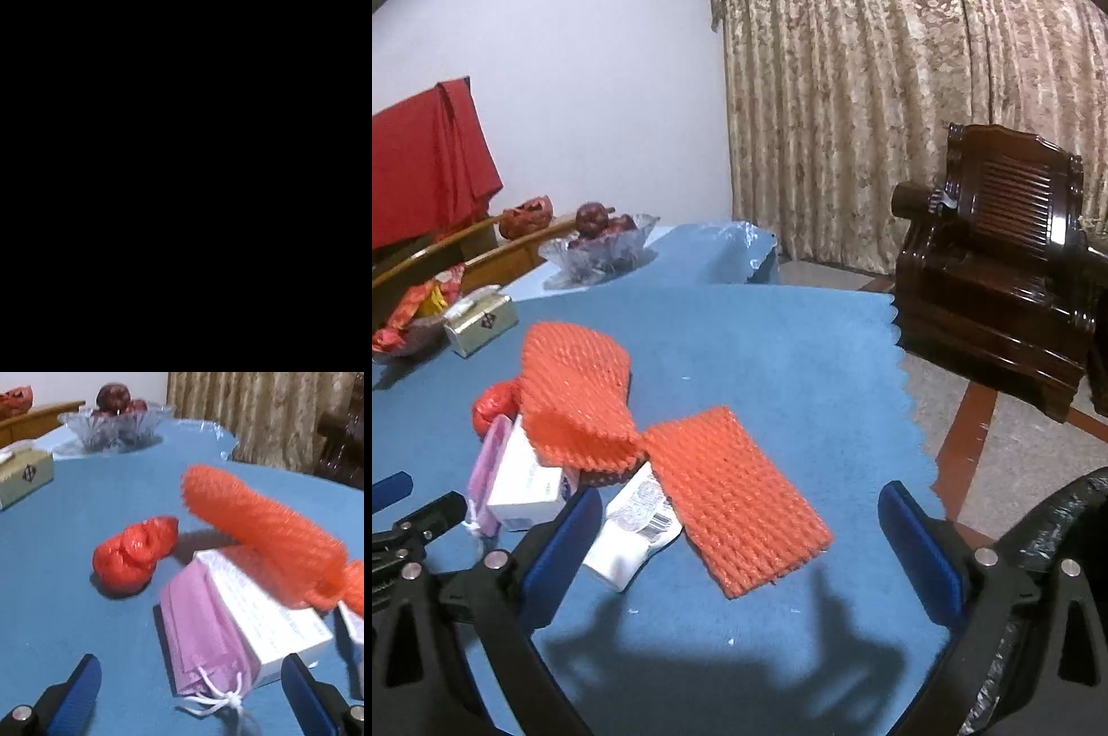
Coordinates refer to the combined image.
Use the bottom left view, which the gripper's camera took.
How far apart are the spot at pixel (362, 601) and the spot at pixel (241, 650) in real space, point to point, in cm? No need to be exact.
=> 13cm
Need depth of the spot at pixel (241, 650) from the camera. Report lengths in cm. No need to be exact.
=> 14cm
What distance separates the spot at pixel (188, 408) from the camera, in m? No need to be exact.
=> 2.27m
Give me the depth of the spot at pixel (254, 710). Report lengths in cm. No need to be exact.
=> 14cm
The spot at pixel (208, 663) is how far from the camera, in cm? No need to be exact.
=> 14cm
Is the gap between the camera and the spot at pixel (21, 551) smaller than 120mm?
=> nope
